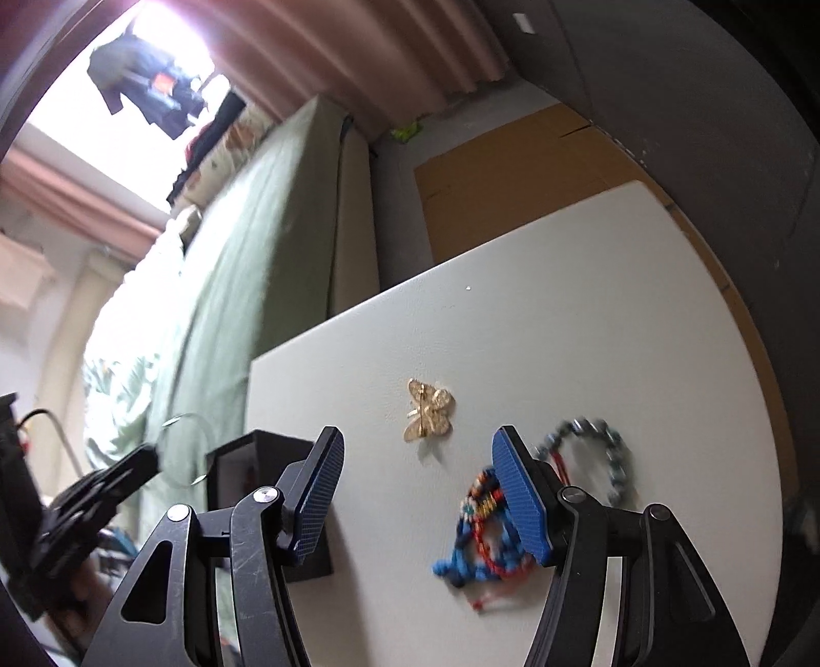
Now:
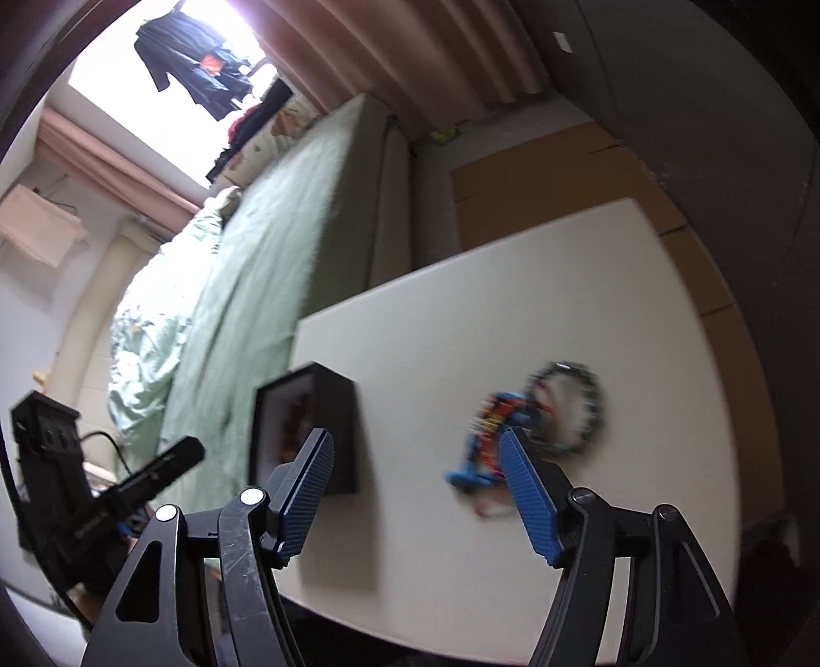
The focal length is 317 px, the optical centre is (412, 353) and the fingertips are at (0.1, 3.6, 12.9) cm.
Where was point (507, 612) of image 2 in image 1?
out of view
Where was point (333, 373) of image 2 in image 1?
[280, 437]
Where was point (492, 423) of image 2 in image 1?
[485, 507]
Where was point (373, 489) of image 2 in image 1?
[351, 570]
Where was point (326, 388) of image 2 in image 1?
[273, 457]
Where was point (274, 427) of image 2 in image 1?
[232, 491]
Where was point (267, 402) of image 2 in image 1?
[220, 467]
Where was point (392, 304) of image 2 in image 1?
[357, 332]
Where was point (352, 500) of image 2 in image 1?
[330, 581]
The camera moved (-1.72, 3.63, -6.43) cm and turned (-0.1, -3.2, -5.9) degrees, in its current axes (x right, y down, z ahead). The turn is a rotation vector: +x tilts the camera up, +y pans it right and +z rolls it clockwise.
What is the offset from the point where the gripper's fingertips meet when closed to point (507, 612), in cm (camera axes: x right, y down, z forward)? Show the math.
In image 1: out of view, so can't triangulate
Depth by eye ≈ 15.0 cm
Right of the camera ≈ 6.3 cm
Down from the camera ≈ 17.2 cm
From the fingertips = (right, down, depth) − fingertips = (6.3, 17.2, 15.0) − (0.1, 3.6, 12.9) = (6.2, 13.6, 2.1) cm
Between the fingers? no
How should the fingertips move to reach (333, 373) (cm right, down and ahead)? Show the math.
In image 1: (280, 437)
Lens distortion: too large to triangulate
Depth by eye ≈ 29.3 cm
Right of the camera ≈ -7.5 cm
Down from the camera ≈ 1.9 cm
From the fingertips = (right, down, depth) − fingertips = (-7.5, 1.9, 29.3) − (0.1, 3.6, 12.9) = (-7.6, -1.7, 16.4) cm
Between the fingers? no
